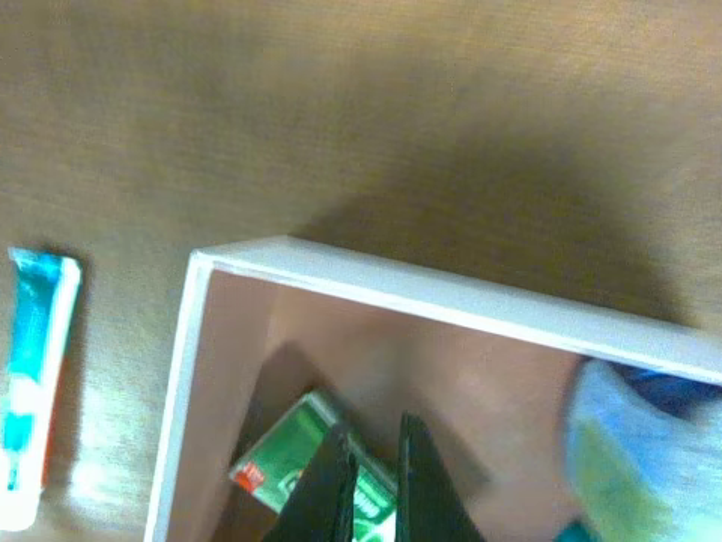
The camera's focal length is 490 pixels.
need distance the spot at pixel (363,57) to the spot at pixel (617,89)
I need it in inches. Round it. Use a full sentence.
The spot at pixel (363,57) and the spot at pixel (617,89) sit about 4in from each other.
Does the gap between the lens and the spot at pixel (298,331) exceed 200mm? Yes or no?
Yes
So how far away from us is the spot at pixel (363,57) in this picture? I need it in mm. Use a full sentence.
Seen from the camera, the spot at pixel (363,57) lies at a depth of 222mm.
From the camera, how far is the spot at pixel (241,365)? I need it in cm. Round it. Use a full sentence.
Along the camera's viewing axis, the spot at pixel (241,365) is 21cm out.
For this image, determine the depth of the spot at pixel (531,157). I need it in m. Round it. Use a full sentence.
In camera coordinates, the spot at pixel (531,157) has a depth of 0.22m.
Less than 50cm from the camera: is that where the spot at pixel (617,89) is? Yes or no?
Yes
